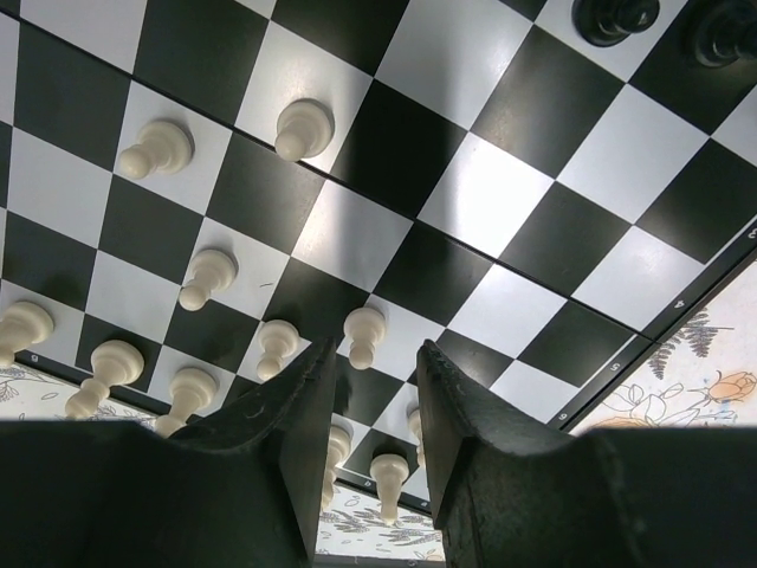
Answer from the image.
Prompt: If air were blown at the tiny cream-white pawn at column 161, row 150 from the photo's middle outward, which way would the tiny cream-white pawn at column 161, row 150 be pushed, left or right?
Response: left

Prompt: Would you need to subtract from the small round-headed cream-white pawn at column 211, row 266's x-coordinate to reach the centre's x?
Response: no

